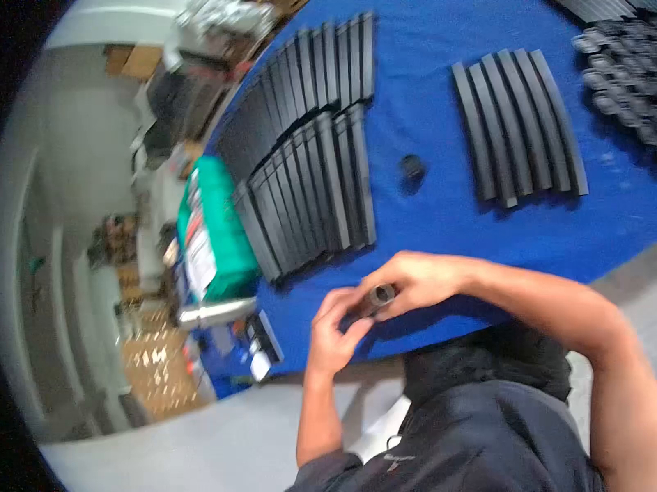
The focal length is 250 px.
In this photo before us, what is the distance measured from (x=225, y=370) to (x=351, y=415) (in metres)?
0.827

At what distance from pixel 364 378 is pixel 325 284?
842 mm

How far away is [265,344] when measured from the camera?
0.693 m

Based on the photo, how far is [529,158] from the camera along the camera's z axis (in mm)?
223

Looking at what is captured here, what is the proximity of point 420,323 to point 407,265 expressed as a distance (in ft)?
0.509

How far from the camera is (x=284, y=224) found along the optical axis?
0.517 metres

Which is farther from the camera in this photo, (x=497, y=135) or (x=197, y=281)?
(x=197, y=281)

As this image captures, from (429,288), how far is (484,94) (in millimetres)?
280

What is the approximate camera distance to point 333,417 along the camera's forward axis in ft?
1.160

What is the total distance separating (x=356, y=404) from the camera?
805 mm

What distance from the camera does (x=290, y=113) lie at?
0.460 m

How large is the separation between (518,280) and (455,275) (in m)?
0.078

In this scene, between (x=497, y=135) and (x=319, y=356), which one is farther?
(x=319, y=356)

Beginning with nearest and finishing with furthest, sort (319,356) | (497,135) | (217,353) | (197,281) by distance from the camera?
(497,135) < (319,356) < (197,281) < (217,353)

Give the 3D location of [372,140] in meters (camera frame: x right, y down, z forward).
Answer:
(0.070, -0.181, 0.398)

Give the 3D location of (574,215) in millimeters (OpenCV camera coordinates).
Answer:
(284, -39, 186)

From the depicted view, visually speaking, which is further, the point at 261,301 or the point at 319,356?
the point at 261,301

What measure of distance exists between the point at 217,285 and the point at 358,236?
438mm

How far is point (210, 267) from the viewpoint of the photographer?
1.914ft

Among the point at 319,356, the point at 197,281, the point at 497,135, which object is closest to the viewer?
the point at 497,135

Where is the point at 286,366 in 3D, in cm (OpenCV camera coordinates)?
(-13.0, 33.8, 64.9)

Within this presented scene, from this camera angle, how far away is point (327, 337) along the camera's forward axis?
341 mm

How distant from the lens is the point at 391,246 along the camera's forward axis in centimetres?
39.3
